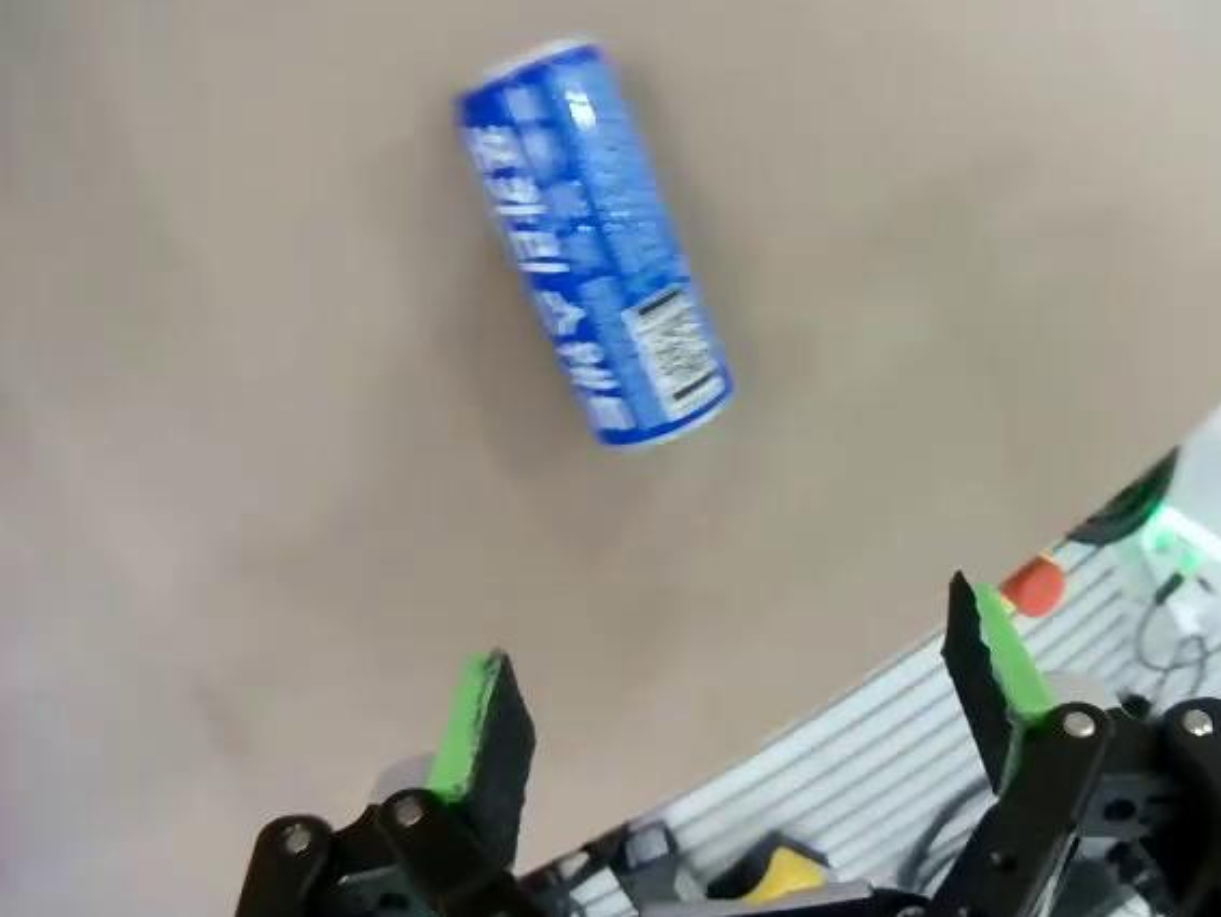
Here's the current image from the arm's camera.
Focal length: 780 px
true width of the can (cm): 5
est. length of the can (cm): 13
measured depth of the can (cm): 24
